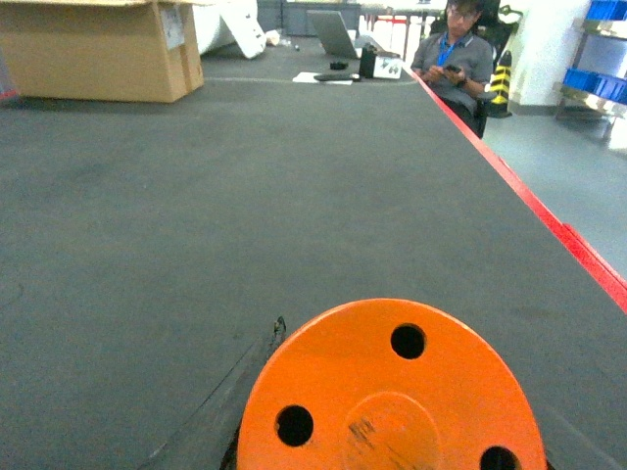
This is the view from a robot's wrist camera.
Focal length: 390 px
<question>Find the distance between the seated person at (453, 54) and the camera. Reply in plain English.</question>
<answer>The distance between the lens and the seated person at (453, 54) is 231.3 cm.</answer>
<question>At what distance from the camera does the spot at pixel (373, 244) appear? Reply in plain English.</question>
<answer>From the look of it, the spot at pixel (373, 244) is 52.2 cm from the camera.</answer>
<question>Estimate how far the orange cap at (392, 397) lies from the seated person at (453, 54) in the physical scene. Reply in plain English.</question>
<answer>The straight-line distance between the seated person at (453, 54) and the orange cap at (392, 397) is 263.8 cm.</answer>
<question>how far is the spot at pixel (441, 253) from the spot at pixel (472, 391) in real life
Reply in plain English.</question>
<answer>The spot at pixel (472, 391) and the spot at pixel (441, 253) are 46.4 cm apart.</answer>
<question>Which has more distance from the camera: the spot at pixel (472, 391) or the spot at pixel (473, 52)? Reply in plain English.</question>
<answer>Of the spot at pixel (473, 52) and the spot at pixel (472, 391), the one with the larger depth is the spot at pixel (473, 52).</answer>
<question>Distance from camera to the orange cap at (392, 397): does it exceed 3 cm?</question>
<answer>Yep</answer>
